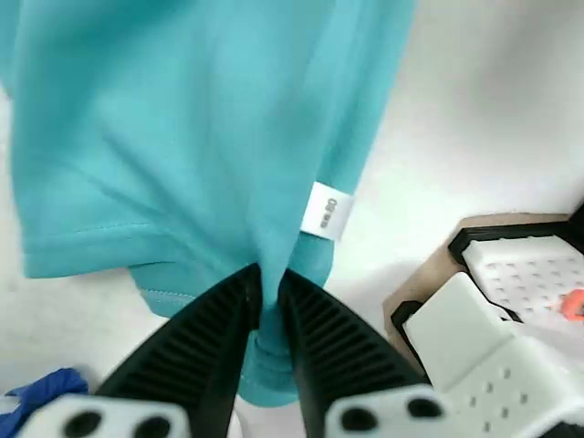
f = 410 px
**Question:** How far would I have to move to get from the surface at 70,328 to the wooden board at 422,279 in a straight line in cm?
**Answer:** 19.6 cm.

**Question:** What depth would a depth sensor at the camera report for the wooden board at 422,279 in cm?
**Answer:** 23.3 cm.

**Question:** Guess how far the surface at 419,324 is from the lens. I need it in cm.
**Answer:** 21.9 cm.

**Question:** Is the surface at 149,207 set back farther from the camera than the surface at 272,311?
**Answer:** Yes.

